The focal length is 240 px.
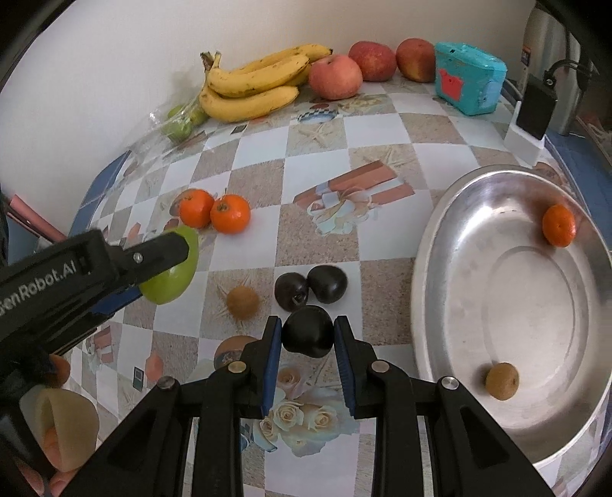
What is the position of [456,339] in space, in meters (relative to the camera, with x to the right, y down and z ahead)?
(0.102, 0.052, 0.128)

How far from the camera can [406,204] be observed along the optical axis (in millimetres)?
175

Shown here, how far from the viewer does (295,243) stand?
190 millimetres

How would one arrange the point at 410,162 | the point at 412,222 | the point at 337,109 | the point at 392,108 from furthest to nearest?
the point at 337,109, the point at 392,108, the point at 410,162, the point at 412,222

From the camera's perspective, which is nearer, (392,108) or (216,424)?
(216,424)

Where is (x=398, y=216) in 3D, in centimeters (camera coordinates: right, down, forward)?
(7.5, -3.7, 17.4)

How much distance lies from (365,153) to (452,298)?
15.4 cm

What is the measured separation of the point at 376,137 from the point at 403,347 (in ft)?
0.659

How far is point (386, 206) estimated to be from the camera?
0.590ft

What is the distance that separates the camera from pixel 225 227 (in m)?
0.192

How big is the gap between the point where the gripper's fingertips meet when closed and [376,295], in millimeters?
57

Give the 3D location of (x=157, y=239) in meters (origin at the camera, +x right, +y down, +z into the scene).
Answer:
(-0.078, -0.012, 0.107)

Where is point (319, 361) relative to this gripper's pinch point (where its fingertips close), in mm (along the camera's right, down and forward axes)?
(9, 30, 20)

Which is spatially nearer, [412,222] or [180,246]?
[180,246]

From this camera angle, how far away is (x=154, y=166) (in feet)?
1.072

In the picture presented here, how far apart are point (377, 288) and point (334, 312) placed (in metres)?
0.034

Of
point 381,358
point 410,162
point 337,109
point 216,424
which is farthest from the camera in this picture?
point 337,109

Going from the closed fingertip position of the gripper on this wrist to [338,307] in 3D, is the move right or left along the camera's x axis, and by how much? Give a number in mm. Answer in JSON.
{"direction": "right", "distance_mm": 22}

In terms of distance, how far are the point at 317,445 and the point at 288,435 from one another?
0.070ft

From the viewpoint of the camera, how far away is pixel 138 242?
0.259 metres

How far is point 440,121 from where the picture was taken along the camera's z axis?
202 mm

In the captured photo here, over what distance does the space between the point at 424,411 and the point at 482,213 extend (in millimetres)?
159

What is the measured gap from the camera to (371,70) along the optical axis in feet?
0.799

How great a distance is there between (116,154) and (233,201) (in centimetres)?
62.5

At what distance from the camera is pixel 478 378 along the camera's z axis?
11.2 centimetres

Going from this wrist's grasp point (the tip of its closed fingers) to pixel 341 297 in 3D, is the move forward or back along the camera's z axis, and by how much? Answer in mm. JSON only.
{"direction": "forward", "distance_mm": 33}

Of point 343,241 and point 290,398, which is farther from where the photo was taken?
point 343,241
